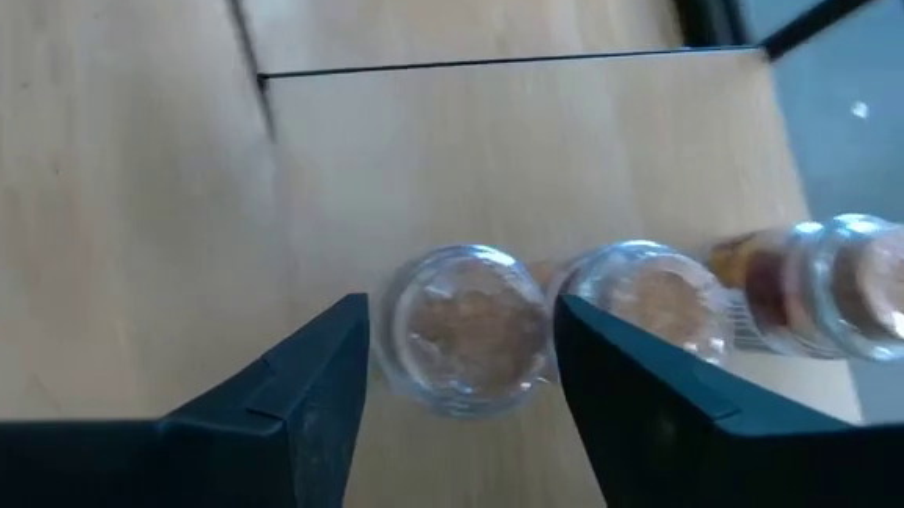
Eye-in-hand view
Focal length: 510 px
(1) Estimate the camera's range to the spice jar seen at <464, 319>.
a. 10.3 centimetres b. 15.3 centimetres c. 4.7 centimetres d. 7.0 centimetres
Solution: a. 10.3 centimetres
